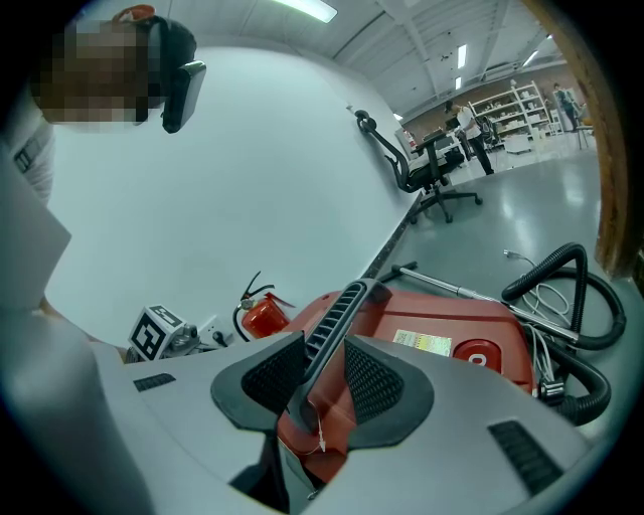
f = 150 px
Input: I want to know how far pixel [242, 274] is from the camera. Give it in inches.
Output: 20.2in
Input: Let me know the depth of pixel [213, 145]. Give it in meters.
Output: 0.463m
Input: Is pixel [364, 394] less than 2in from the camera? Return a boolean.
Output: false
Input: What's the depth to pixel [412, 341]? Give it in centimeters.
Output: 11.2cm
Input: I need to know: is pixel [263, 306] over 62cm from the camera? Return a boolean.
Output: false
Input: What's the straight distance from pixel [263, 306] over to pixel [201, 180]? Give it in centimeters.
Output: 51.6cm
